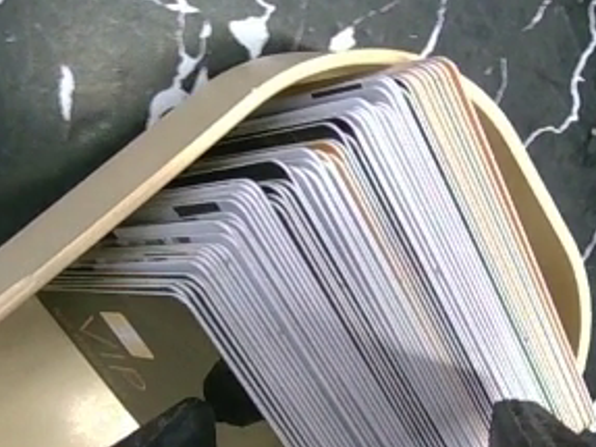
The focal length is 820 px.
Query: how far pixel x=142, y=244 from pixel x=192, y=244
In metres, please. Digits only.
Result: 0.014
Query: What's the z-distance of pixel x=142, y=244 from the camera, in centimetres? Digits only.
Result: 13.4
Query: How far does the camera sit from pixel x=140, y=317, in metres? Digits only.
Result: 0.135
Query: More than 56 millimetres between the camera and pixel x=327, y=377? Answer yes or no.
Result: yes
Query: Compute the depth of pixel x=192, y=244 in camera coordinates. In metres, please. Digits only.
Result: 0.123
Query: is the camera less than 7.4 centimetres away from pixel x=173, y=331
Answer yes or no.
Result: no
